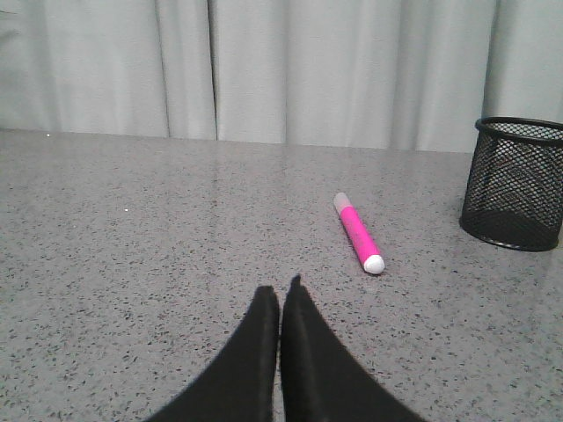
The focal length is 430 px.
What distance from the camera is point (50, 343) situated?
23.8 centimetres

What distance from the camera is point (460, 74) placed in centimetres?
62.6

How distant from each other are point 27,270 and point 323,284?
0.675 ft

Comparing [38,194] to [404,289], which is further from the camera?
[38,194]

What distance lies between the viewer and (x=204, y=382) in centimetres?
7.0

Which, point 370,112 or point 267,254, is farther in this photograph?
point 370,112

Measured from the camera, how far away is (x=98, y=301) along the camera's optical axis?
274 mm

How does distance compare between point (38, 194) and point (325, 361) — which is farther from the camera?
point (38, 194)

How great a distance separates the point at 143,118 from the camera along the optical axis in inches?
25.49

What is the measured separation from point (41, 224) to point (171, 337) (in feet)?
0.638

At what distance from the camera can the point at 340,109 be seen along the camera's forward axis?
0.651 meters

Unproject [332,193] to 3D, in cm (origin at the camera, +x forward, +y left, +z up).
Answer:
(47.1, -5.5, 0.0)

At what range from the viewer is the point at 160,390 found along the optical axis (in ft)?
0.693

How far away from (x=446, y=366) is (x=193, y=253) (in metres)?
0.191

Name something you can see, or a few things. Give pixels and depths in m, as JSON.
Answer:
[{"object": "pen", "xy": [359, 232], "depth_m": 0.351}, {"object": "bin", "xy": [515, 184], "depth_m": 0.354}]

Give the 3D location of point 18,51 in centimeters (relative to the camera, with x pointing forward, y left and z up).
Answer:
(61.6, 37.2, 20.0)

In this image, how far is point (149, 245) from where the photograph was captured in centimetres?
34.3

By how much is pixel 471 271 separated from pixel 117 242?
0.275 metres
